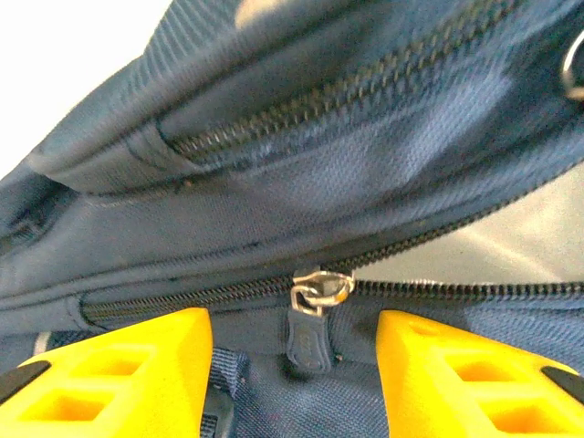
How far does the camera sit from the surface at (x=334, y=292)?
93 millimetres, roughly.

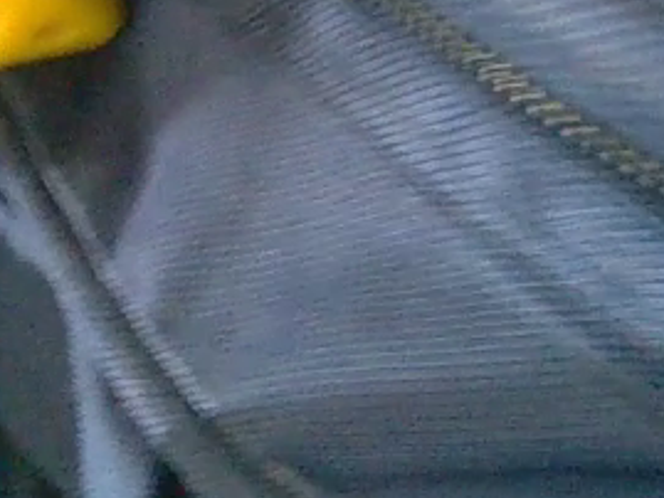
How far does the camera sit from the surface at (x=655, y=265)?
86 millimetres, roughly.

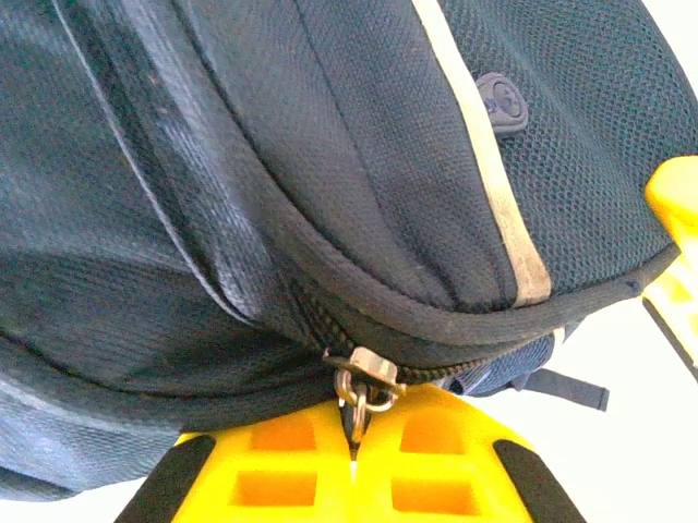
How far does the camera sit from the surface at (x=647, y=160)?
117 millimetres, roughly.

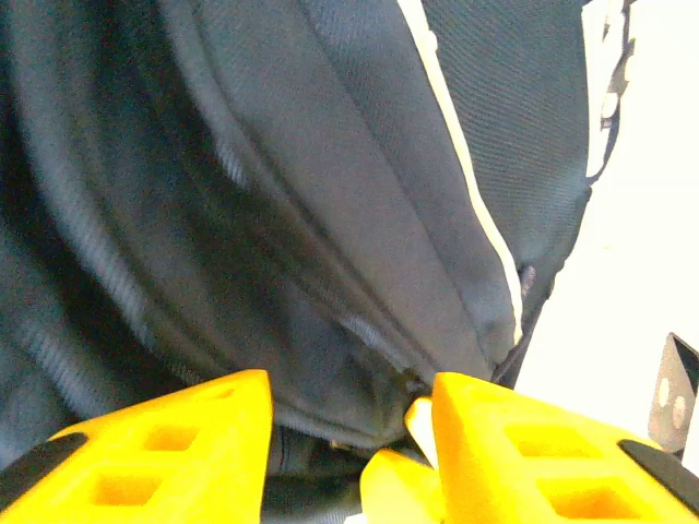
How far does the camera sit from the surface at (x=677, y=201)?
600 millimetres, roughly.

